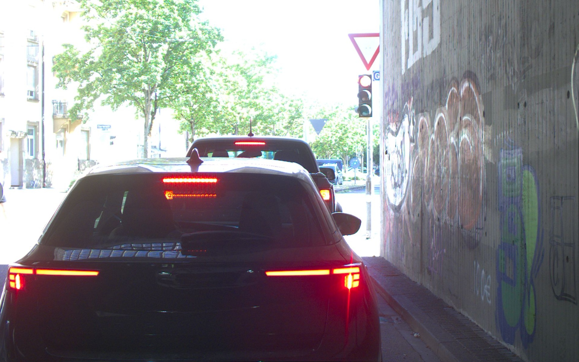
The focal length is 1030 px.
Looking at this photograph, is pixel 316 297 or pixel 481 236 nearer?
pixel 316 297

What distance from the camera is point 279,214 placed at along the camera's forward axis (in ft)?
15.6

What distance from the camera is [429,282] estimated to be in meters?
11.9

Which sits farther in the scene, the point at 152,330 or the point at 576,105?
the point at 576,105

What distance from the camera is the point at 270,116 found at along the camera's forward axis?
7776 centimetres

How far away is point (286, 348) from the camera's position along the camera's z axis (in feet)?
14.0

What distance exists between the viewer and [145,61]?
6078 centimetres

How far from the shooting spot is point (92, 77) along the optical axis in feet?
194

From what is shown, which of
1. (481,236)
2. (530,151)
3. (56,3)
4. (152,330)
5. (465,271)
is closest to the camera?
(152,330)

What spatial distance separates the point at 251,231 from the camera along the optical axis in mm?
4662

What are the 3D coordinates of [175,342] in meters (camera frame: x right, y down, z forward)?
(-0.46, 0.67, 4.25)

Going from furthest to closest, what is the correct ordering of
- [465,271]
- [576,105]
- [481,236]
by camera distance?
[465,271]
[481,236]
[576,105]

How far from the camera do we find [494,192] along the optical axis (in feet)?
28.2

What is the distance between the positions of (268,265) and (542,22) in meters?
3.55

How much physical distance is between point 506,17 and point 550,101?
4.71 ft

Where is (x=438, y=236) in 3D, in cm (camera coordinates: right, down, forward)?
(166, 65, 1141)

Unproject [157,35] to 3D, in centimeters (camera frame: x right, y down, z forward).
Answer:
(-686, -739, 5433)

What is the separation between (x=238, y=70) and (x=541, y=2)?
6274cm

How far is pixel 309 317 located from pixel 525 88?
3633mm

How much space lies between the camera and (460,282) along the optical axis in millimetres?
10002

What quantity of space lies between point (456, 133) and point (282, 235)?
19.7 ft

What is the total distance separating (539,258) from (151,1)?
162ft

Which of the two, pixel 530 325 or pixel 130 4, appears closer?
pixel 530 325
